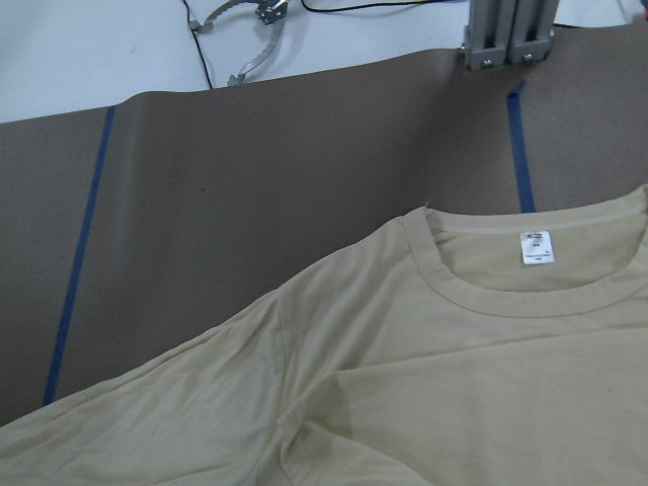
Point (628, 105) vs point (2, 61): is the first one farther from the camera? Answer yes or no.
no
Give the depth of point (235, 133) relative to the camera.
approx. 45 cm
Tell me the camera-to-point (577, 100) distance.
approx. 38 cm
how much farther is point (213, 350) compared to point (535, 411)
approx. 7 cm
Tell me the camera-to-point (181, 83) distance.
approx. 63 cm
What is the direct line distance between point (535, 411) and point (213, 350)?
approx. 24 cm
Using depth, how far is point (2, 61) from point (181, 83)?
approx. 34 cm
